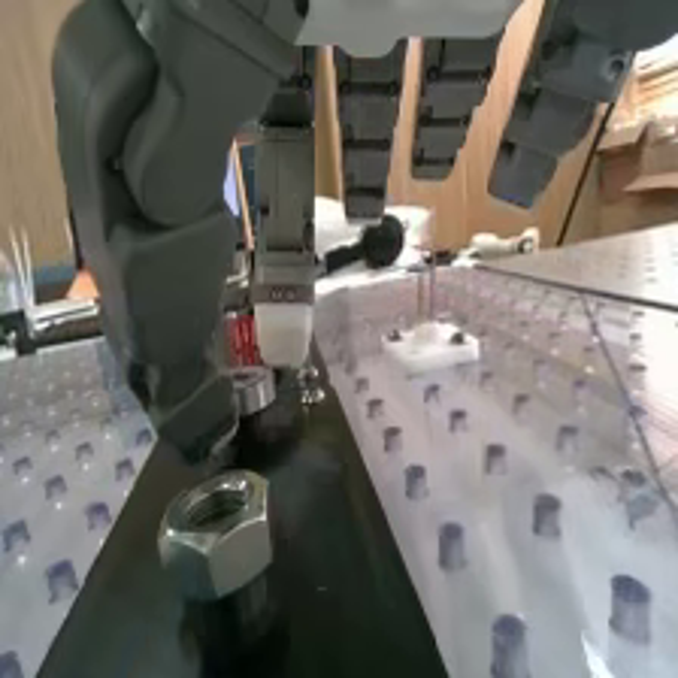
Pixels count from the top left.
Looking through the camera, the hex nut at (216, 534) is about 0.067 metres away.
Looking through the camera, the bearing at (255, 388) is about 0.132 metres away.
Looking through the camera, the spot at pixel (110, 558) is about 0.096 metres away.
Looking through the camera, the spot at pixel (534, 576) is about 0.083 metres away.
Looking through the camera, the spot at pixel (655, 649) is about 0.068 metres away.
